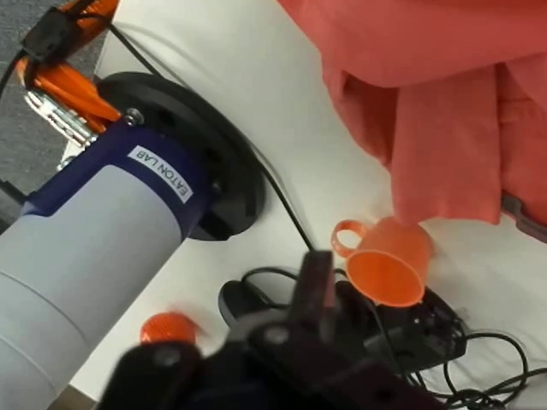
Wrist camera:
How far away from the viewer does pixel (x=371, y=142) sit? Approx. 366 millimeters
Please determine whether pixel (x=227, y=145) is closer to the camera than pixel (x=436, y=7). No
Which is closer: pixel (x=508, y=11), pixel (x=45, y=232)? Pixel (x=508, y=11)
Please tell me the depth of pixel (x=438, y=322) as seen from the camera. Approx. 453 millimeters
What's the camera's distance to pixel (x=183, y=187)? Approx. 463 millimeters
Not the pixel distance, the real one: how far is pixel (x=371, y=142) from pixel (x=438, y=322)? Approx. 164 millimeters
